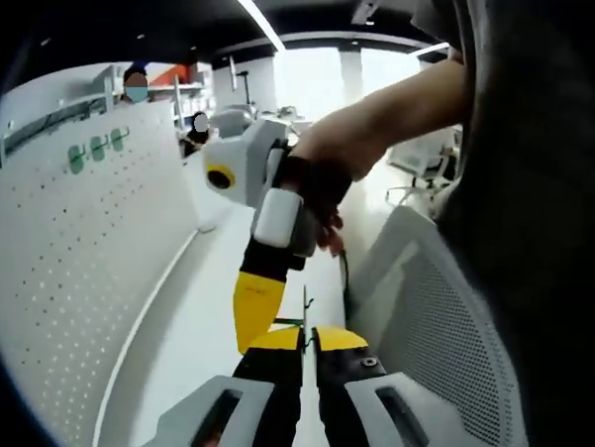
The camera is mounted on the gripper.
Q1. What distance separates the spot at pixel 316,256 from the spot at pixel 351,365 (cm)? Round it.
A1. That's roughly 36cm.

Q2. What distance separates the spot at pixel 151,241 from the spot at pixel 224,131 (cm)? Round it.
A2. That's roughly 35cm.

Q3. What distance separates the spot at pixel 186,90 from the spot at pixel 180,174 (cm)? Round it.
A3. That's roughly 406cm.

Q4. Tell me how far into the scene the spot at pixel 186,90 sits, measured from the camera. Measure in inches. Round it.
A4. I'd say 122in.

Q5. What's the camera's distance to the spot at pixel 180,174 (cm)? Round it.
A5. It's 48cm away.

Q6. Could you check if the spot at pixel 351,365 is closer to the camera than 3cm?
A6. No.

